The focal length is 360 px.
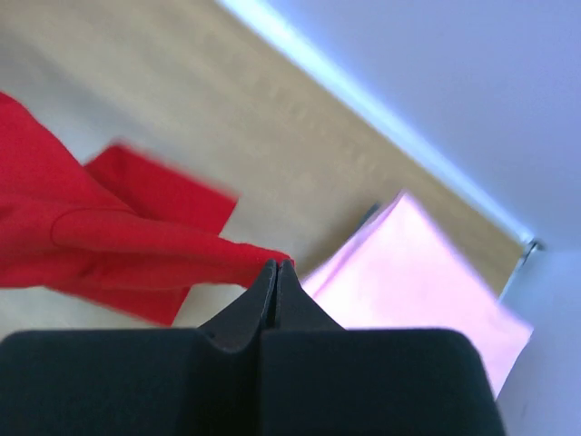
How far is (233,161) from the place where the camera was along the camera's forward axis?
49.1 centimetres

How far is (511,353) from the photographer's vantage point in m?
0.437

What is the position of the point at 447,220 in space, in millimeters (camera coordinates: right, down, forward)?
(241, 1, 555)

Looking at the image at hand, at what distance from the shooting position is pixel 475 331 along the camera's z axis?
43.2cm

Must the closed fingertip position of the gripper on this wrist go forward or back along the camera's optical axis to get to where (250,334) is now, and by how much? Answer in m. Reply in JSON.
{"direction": "back", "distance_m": 0.074}

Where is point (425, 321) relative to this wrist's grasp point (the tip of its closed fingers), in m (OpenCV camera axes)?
(0.162, 0.100, 0.270)

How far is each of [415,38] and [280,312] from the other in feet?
1.405

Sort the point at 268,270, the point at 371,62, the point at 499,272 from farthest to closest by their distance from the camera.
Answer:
the point at 499,272, the point at 371,62, the point at 268,270

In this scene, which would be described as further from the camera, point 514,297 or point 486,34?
point 514,297

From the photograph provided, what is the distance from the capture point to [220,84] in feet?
1.638

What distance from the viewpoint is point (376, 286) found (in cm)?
41.4

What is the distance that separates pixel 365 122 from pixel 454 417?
54.9 centimetres

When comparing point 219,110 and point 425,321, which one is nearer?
point 425,321

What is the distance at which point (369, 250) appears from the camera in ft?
1.368

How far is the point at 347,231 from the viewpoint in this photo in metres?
0.515

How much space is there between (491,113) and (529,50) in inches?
3.84

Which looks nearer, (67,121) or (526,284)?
(67,121)

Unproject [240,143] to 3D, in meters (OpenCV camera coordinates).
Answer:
(-0.074, -0.105, 0.496)

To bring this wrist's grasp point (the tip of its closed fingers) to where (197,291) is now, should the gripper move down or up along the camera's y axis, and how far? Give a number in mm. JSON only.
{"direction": "down", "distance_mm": 72}

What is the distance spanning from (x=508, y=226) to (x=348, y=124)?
31.9 centimetres

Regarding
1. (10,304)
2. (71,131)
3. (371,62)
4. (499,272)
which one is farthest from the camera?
(499,272)

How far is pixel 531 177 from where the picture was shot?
1.589 ft

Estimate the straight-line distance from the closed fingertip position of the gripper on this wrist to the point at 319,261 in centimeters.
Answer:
35.6

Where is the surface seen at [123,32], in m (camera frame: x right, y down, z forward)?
(-0.231, -0.255, 0.479)

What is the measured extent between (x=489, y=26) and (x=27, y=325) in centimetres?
60.3

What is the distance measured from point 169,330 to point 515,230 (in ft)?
2.208

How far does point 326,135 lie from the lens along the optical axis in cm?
52.6
